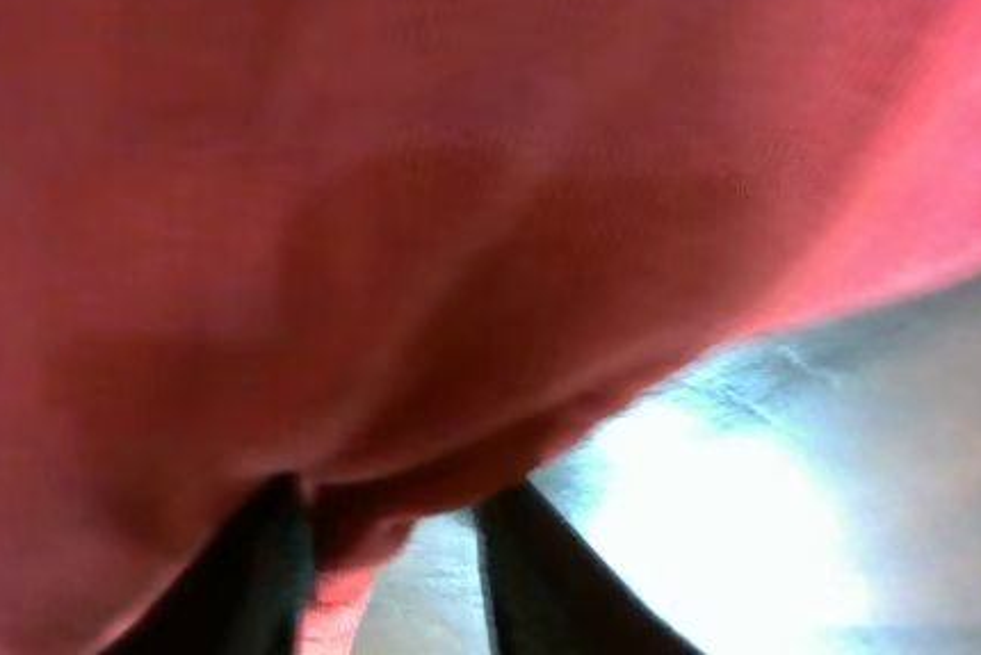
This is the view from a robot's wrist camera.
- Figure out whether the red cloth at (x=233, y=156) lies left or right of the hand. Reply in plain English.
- To center on the red cloth at (x=233, y=156), the arm must translate left.
